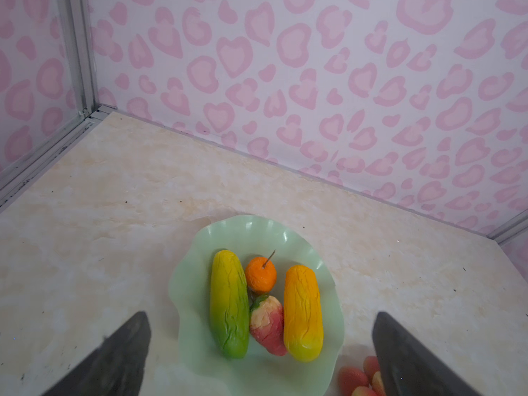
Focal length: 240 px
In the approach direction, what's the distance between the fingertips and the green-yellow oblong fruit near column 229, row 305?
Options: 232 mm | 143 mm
143 mm
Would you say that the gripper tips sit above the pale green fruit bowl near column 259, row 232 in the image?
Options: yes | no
no
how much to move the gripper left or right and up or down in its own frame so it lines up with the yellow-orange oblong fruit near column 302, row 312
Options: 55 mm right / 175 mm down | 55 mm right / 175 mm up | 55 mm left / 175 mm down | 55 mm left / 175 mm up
55 mm right / 175 mm down
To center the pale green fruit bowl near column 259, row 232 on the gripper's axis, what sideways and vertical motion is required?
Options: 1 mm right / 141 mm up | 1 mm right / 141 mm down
1 mm right / 141 mm down
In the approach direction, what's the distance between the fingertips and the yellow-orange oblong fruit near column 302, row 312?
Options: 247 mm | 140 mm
140 mm
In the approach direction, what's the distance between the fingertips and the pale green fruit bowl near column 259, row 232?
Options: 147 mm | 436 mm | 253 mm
253 mm
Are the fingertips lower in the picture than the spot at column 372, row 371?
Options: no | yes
no
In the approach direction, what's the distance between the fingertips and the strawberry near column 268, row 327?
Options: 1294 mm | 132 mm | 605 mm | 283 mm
132 mm
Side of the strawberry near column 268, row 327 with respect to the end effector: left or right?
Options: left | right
right
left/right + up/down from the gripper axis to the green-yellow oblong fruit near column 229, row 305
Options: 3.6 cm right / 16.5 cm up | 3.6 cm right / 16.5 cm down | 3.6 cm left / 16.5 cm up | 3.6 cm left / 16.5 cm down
3.6 cm left / 16.5 cm down
